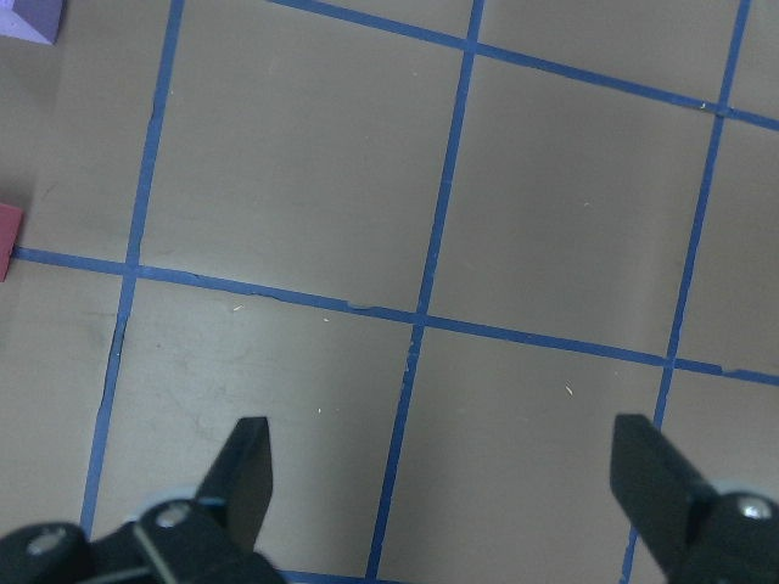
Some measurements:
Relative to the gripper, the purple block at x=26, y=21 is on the left.
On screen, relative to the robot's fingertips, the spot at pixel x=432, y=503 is lower.
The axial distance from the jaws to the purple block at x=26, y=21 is 0.278 m.
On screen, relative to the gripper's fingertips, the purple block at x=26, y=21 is higher.
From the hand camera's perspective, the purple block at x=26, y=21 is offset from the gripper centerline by 0.176 m up.
